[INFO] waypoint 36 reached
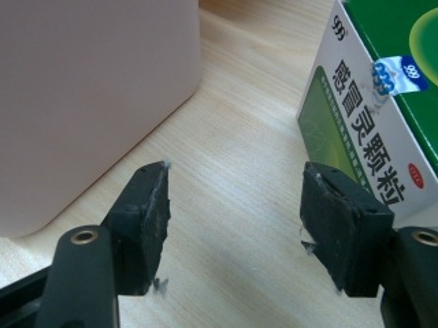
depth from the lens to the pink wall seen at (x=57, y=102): 115 millimeters
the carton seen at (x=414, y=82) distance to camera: 93 millimeters
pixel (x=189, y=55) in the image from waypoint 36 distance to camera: 167 millimeters
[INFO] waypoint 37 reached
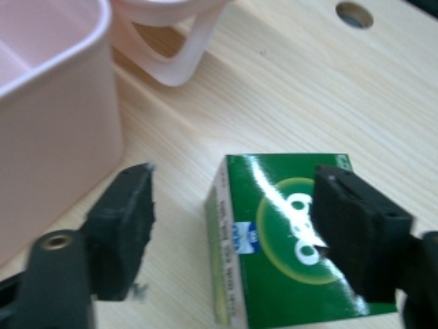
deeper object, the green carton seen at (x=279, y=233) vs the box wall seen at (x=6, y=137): The green carton
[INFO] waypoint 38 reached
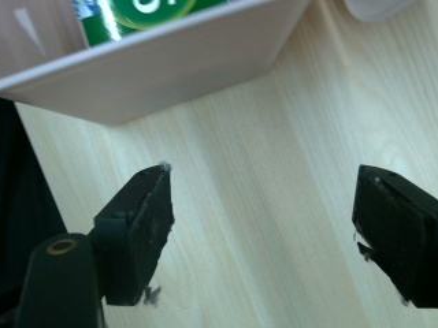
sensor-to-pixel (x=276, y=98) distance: 228 millimeters
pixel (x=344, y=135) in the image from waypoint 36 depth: 124 millimeters
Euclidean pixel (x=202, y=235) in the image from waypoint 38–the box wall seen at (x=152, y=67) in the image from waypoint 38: 140 millimeters
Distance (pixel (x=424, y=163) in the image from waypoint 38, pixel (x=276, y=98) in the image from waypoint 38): 129 millimeters
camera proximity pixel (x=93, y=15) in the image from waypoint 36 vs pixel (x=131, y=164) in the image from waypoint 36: Pixel (x=93, y=15) in the image from waypoint 36
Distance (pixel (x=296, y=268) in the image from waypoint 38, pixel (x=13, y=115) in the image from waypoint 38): 311 millimeters
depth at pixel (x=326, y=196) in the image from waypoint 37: 90 millimeters
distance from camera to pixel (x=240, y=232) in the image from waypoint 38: 230 millimeters
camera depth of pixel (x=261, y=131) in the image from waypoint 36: 176 millimeters
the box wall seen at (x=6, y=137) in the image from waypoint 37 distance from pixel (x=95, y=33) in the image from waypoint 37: 55 millimeters
